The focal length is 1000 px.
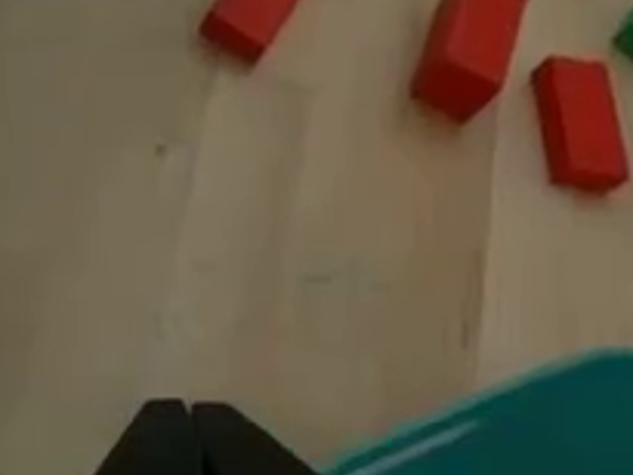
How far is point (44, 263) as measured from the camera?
1.176 feet

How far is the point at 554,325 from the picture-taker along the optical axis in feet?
1.45

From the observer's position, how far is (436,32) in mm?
469

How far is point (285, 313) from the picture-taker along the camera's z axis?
15.41 inches

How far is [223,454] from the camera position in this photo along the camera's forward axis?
8.8cm

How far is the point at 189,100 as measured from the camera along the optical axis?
0.42m

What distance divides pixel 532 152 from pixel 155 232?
18.7cm

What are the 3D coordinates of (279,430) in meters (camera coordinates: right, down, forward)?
(-0.015, 0.071, 0.370)

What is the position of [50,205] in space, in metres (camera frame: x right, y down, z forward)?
(-0.101, -0.012, 0.370)

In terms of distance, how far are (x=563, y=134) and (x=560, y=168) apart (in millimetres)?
15

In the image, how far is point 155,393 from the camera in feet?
1.17

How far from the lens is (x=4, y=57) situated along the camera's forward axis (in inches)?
15.37

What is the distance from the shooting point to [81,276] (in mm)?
363

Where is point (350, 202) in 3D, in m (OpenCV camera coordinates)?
(0.011, -0.014, 0.427)
